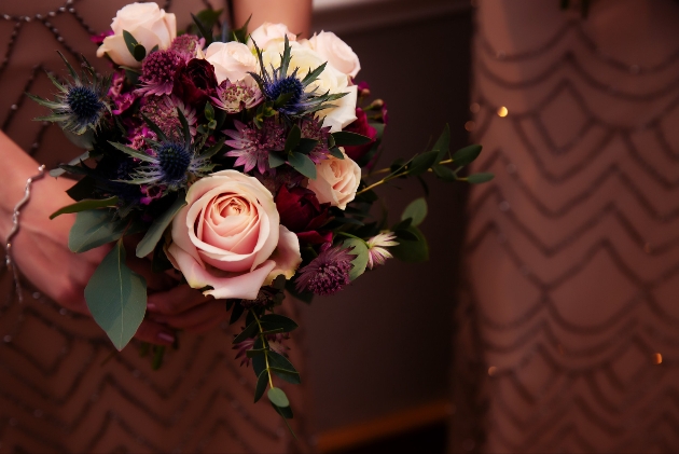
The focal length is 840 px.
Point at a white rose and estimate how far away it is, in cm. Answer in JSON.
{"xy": [321, 83], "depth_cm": 45.4}
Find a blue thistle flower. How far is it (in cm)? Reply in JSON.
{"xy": [167, 160], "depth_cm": 41.7}
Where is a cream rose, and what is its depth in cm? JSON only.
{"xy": [232, 237], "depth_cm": 41.5}
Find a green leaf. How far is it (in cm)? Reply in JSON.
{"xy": [116, 298], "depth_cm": 44.8}
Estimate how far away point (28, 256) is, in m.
0.510
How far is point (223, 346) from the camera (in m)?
0.663
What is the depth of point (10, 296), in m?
0.570
